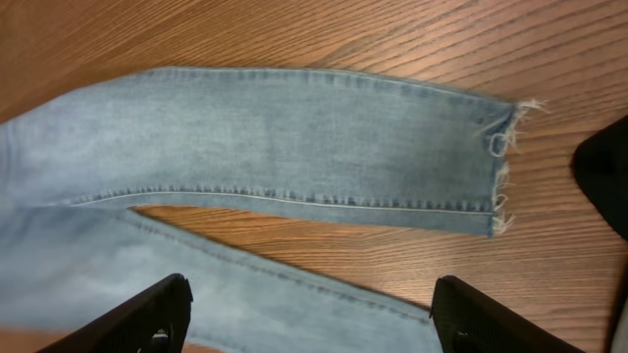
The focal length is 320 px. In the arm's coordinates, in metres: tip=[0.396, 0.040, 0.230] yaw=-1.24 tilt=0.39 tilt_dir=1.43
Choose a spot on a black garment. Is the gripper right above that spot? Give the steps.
Black garment: at (601, 156)
Where the gripper would land: (395, 152)
Offset right in the image: about 0.156 m
Offset up in the image: about 0.010 m
Image right, in the arm's axes = (cos(yaw), sin(yaw)) = (cos(-1.24), sin(-1.24)) = (0.325, -0.946)
Image up, in the arm's axes = (-sin(yaw), cos(yaw)) = (0.946, 0.325)
Move = offset right * image right + offset up * image up = 0.156 * (0.325, -0.946) + 0.010 * (0.946, 0.325) = (0.060, -0.144) m
Goal = tip + move = (0.396, 0.040) + (0.060, -0.144) = (0.456, -0.104) m
Length of the move = sqrt(0.060^2 + (-0.144)^2) = 0.156 m
Lined up (within 0.02 m)? 0.156 >= 0.02, so no
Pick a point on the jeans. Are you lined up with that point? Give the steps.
Jeans: at (324, 145)
Where the gripper would land: (395, 152)
Offset right in the image: about -0.074 m
Offset up in the image: about 0.002 m
Image right, in the arm's axes = (cos(yaw), sin(yaw)) = (cos(-1.24), sin(-1.24)) = (0.325, -0.946)
Image up, in the arm's axes = (-sin(yaw), cos(yaw)) = (0.946, 0.325)
Move = offset right * image right + offset up * image up = -0.074 * (0.325, -0.946) + 0.002 * (0.946, 0.325) = (-0.022, 0.071) m
Goal = tip + move = (0.396, 0.040) + (-0.022, 0.071) = (0.374, 0.111) m
Length of the move = sqrt((-0.022)^2 + 0.071^2) = 0.074 m
Lined up (within 0.02 m)? 0.074 >= 0.02, so no
